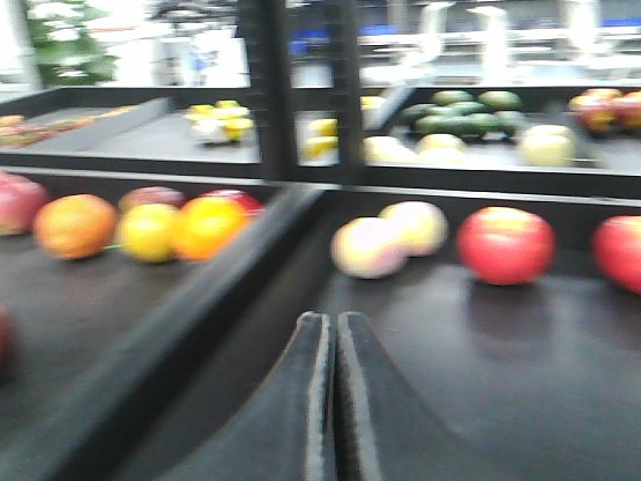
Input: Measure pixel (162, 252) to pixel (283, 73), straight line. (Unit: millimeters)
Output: 325mm
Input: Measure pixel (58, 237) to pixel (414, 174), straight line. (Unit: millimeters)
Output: 529mm
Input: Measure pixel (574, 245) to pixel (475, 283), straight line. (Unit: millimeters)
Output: 166mm
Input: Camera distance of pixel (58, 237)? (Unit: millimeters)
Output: 799mm
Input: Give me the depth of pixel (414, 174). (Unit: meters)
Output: 0.903m
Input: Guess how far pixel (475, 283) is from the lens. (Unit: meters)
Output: 0.701m
